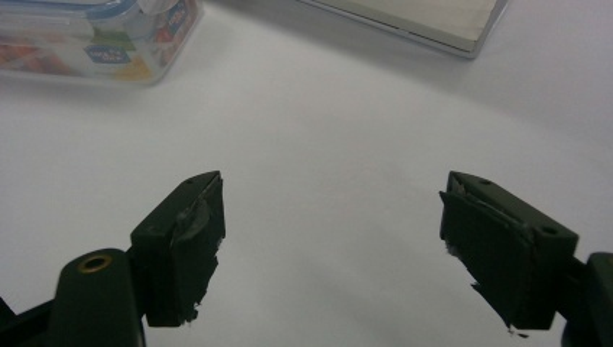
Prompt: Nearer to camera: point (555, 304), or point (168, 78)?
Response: Point (555, 304) is the nearer one.

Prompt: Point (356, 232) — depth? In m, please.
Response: 0.177 m from the camera.

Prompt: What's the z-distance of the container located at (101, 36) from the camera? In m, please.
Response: 0.207 m or so.

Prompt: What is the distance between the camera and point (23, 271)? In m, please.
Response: I'd say 0.180 m.

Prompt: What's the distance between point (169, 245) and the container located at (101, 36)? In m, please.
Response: Around 0.207 m, point to point.

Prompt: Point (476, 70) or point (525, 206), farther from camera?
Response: Point (476, 70) is deeper.

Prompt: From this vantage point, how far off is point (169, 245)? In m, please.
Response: 0.066 m or so.

